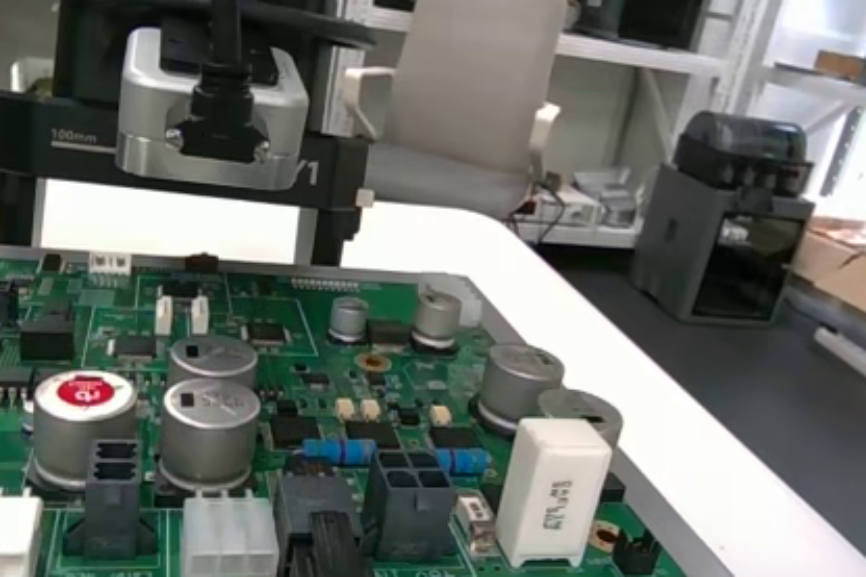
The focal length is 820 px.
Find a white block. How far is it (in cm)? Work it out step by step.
Pixel: (552, 490)
Opposite edges: (534, 563), (570, 419)
Span in the image = √((570 - 534)² + (563 - 419)²) = 148 px
Physical span ≈ 2.6 cm
Depth = focal length · physical span / span in the image = 820 · 2.6 / 148 = 14.4 cm
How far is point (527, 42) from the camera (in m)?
2.273
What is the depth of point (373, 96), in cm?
240.5
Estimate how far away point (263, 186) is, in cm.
18.0
